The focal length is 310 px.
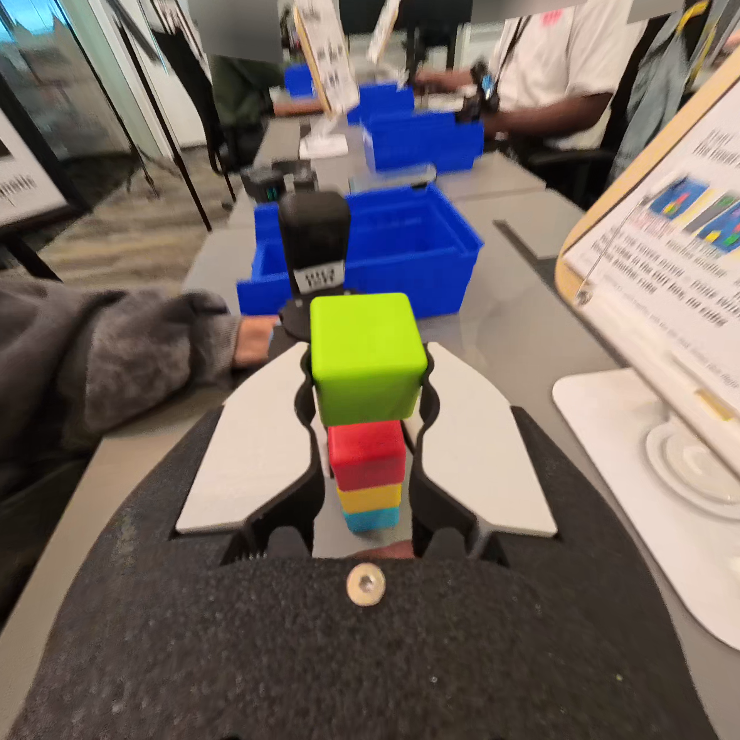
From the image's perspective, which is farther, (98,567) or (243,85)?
(243,85)

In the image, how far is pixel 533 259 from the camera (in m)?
0.511

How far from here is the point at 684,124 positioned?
20.8cm

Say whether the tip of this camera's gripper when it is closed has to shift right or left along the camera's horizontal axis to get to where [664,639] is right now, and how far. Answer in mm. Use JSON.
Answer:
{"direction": "right", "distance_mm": 45}

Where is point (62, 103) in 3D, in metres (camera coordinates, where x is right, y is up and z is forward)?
(-3.326, 2.884, 3.359)

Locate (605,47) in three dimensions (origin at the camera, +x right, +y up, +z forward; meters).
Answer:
(0.584, 0.800, 0.770)

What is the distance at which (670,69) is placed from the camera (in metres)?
0.846

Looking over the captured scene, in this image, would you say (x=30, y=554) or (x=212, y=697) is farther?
(x=30, y=554)

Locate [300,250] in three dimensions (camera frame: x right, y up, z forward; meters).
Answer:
(-0.047, 0.081, 0.210)

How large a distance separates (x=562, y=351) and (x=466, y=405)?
0.348 meters

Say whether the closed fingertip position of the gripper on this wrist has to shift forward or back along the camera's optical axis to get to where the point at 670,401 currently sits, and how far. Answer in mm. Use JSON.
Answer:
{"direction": "forward", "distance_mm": 28}

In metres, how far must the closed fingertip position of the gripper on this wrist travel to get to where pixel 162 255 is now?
2.683

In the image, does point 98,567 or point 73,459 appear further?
point 73,459

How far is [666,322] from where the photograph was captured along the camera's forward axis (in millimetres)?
191

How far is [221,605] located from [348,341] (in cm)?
8.3

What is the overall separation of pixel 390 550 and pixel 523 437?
0.205m

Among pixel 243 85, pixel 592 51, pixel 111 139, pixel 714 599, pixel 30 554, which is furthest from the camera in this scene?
pixel 111 139

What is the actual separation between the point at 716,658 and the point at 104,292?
0.602 m

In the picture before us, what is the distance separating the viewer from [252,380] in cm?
10.2

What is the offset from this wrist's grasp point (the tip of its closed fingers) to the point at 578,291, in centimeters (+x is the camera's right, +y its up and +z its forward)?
(15.6, 4.8, 8.7)

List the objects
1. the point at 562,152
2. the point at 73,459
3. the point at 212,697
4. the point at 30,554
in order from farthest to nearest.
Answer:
the point at 562,152
the point at 73,459
the point at 30,554
the point at 212,697

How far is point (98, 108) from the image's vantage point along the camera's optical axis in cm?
342.9

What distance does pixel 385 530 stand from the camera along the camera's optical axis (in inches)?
10.07

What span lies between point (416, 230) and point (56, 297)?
485 mm

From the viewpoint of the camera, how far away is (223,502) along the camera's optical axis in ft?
0.214

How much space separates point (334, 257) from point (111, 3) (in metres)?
1.985

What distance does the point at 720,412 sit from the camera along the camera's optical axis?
6.26 inches
